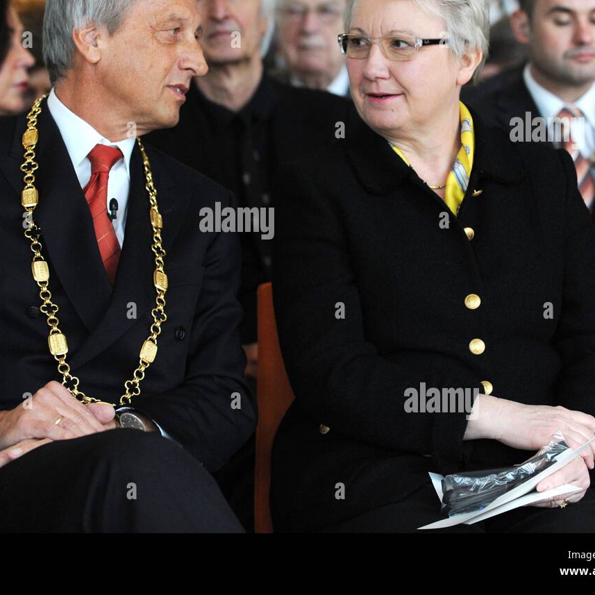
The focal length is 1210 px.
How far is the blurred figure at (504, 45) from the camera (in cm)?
564.1
